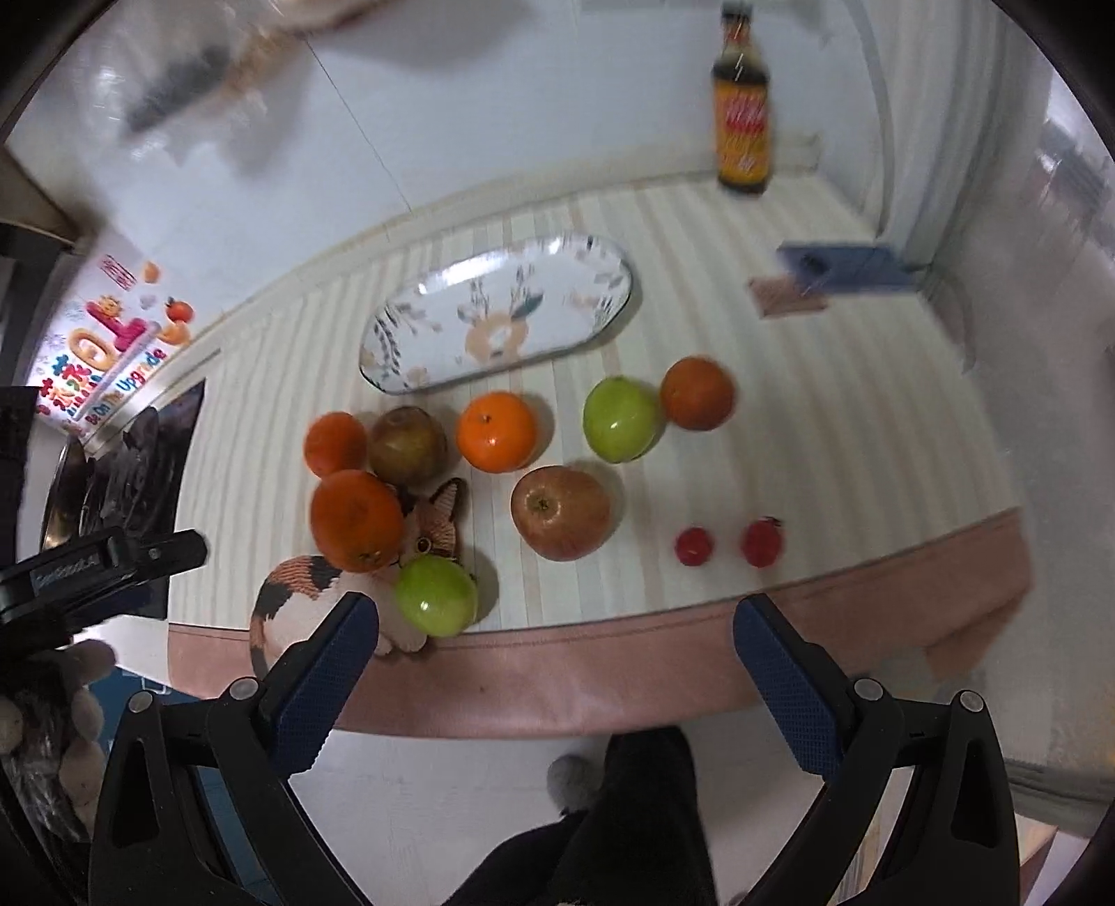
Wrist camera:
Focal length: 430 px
Of the green apple seen at (619, 419) and the flat calico cat-shaped mat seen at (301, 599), nearest the camera position is the green apple.
The breadth of the green apple seen at (619, 419) is about 5.6 centimeters.
From the look of it, the brownish red apple seen at (409, 447) is 30.5 centimeters from the camera.
